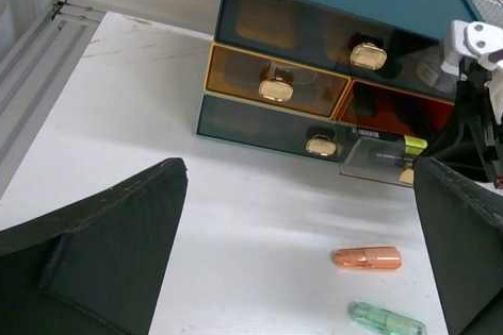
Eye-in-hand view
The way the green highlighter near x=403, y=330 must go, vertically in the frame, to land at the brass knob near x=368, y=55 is up.
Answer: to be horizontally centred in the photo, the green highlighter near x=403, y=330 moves left.
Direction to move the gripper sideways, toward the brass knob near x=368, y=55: right.
